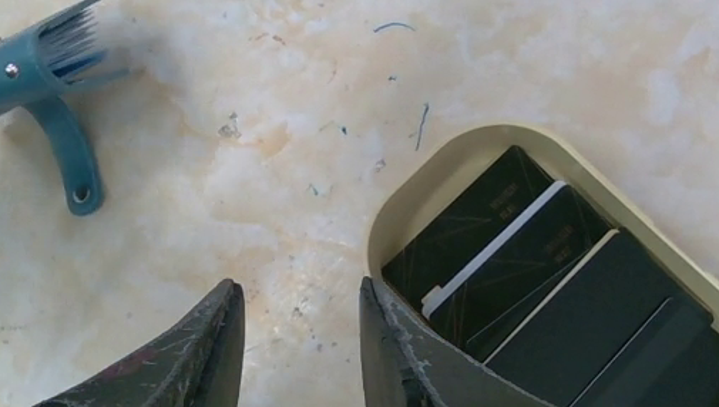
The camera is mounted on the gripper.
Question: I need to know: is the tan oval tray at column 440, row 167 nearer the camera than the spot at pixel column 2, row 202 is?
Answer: yes

